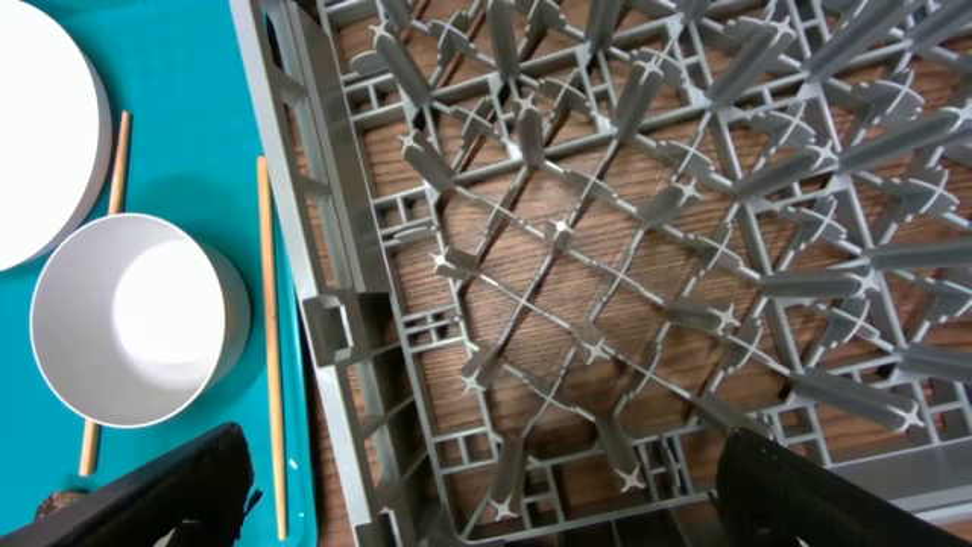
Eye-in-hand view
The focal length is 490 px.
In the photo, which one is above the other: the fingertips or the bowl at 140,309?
the bowl at 140,309

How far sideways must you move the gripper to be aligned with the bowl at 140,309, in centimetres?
22.0 centimetres left

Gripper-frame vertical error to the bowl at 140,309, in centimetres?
8.1 centimetres down

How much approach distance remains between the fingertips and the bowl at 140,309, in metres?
about 0.201 metres

